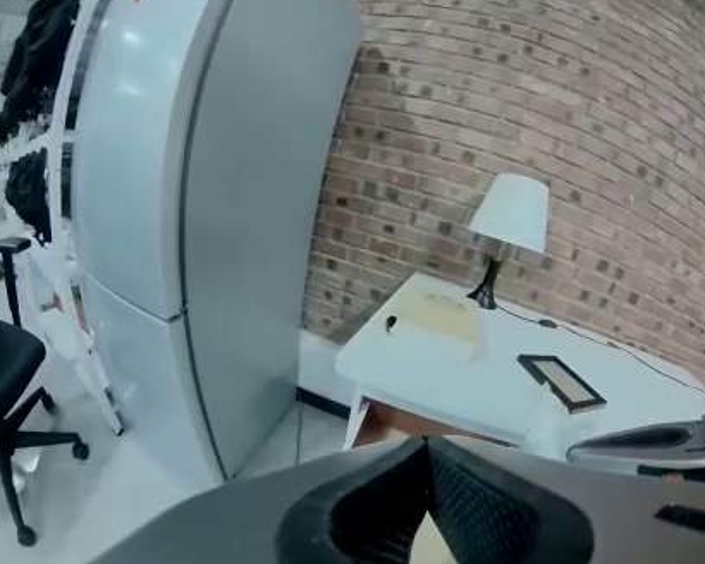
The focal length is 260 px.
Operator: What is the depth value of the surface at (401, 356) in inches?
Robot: About 14.6 inches from the camera.
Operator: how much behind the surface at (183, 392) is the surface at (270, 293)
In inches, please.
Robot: The gap is 9.4 inches.
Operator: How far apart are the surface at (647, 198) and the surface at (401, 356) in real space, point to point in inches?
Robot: Close to 37.5 inches.
